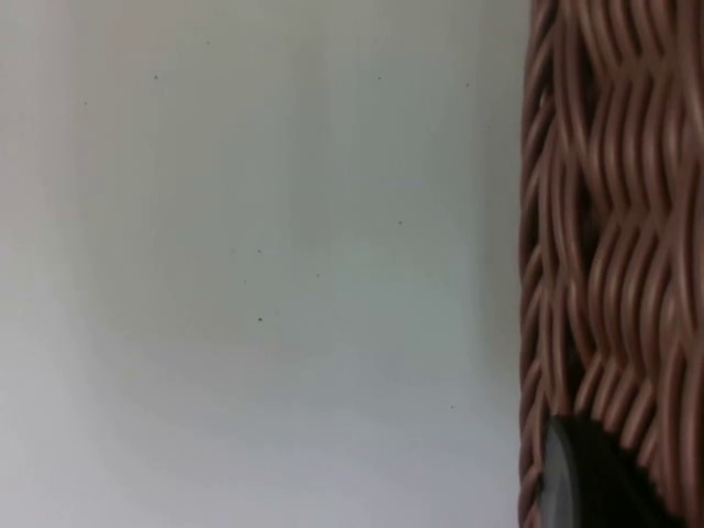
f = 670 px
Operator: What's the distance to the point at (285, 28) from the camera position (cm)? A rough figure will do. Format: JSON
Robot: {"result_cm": 24}
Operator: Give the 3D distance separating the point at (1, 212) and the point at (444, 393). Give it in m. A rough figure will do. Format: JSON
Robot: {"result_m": 0.18}
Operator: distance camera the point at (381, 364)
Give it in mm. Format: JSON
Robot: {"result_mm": 278}
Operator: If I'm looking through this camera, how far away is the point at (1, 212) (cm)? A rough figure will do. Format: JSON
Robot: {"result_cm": 22}
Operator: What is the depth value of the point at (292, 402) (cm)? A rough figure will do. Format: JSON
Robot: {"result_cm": 27}
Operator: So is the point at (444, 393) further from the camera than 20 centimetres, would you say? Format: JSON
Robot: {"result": true}
